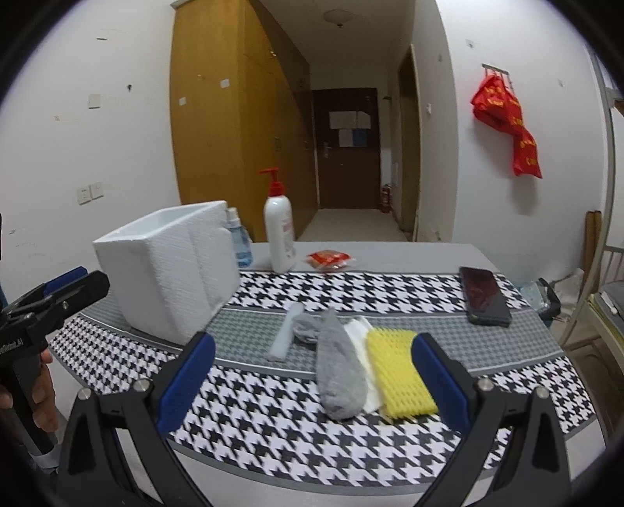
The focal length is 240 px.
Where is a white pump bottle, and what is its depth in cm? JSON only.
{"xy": [279, 234], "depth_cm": 43.0}
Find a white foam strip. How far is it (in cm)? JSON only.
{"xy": [285, 335], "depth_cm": 29.5}
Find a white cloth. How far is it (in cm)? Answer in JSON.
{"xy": [361, 332], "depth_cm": 28.4}
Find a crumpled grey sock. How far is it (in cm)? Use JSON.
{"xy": [306, 328], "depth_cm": 29.3}
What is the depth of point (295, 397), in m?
0.221
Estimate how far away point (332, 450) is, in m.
0.164
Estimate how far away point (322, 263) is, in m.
0.453
